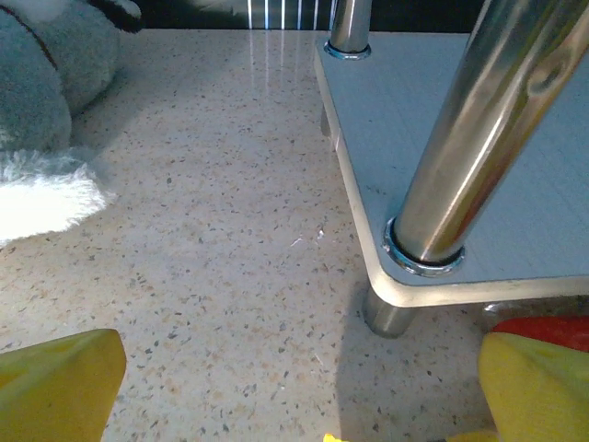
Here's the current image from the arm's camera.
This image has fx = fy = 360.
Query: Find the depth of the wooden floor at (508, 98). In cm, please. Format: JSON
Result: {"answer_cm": null}
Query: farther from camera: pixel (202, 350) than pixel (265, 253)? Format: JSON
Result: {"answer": false}
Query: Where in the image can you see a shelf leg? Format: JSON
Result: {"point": [460, 156]}
